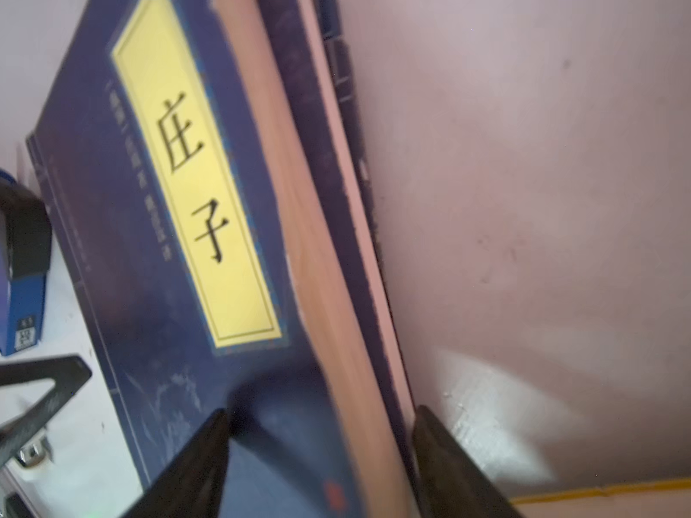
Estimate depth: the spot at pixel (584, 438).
Roughly 0.100 metres.

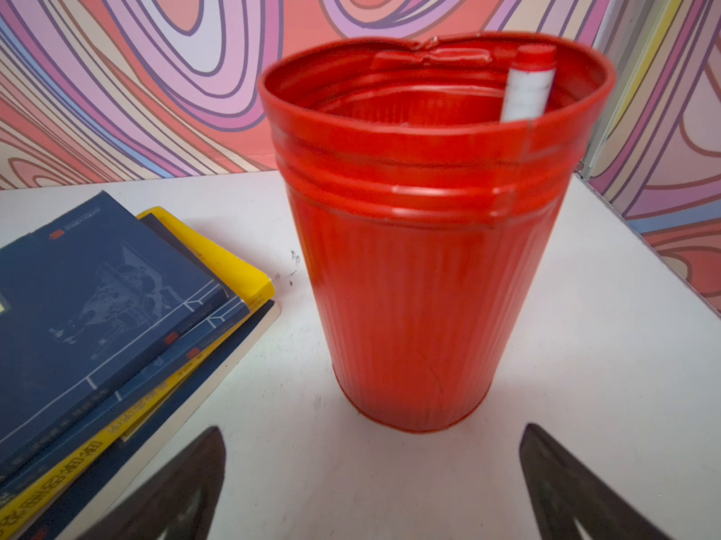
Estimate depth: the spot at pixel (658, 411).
Roughly 0.165 metres.

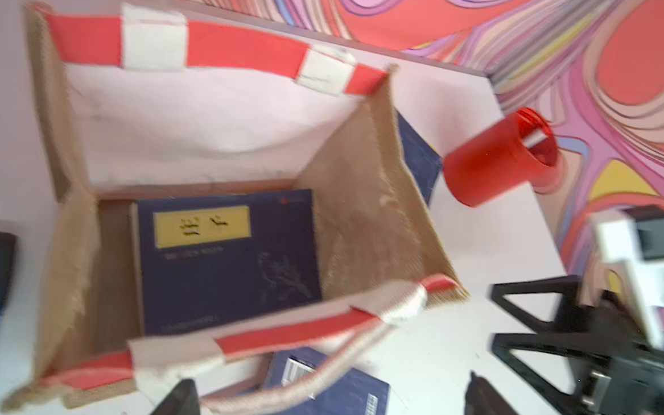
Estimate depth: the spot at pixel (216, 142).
Roughly 0.344 metres.

